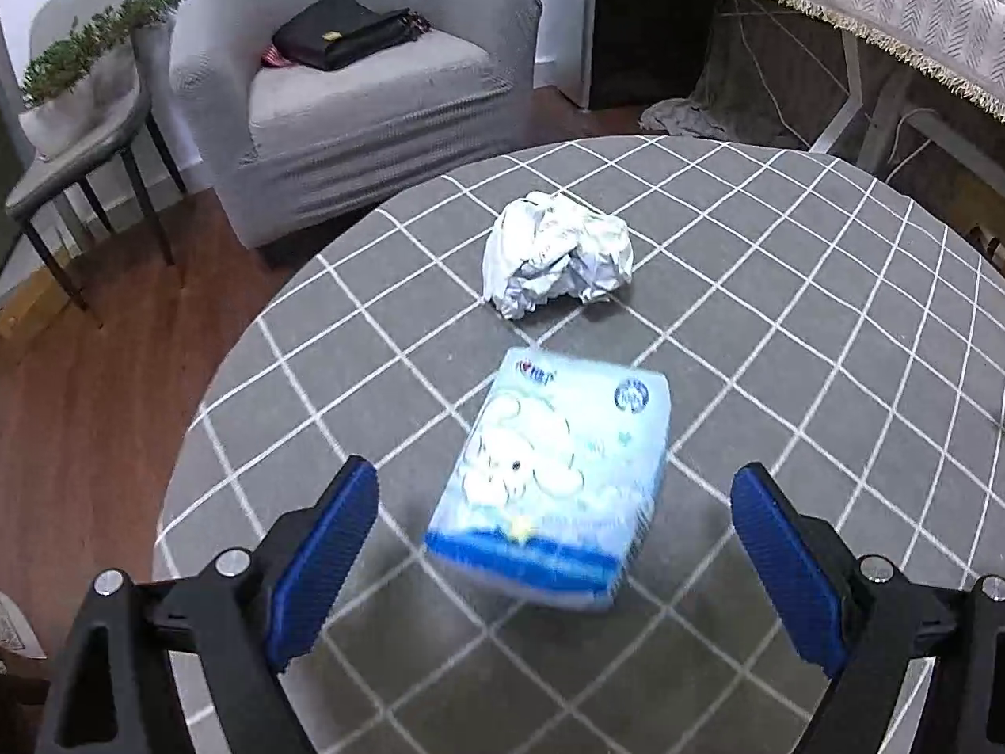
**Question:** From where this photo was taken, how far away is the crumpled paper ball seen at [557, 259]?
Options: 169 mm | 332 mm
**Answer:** 169 mm

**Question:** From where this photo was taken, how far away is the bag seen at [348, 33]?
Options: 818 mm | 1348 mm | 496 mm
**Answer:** 818 mm

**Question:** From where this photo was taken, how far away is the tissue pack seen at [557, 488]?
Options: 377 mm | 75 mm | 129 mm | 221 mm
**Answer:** 129 mm

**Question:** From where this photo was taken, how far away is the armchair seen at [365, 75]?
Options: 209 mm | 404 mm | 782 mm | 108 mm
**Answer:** 782 mm

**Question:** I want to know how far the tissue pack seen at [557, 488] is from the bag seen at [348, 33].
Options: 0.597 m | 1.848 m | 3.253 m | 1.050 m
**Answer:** 1.050 m

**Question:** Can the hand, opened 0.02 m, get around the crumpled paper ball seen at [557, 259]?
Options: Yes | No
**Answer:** No

